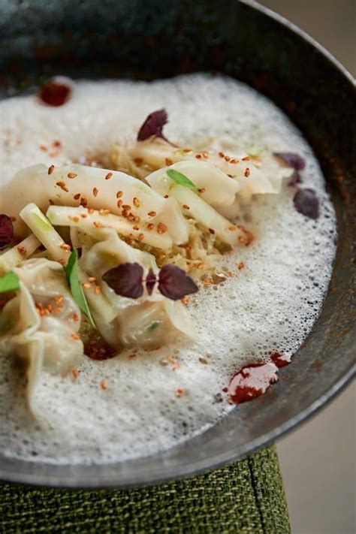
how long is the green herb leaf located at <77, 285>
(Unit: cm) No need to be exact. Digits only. 3
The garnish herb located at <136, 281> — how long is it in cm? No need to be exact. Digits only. 4
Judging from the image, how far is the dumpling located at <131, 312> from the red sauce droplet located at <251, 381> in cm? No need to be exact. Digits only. 5
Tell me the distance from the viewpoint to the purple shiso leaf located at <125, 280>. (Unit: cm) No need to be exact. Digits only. 42
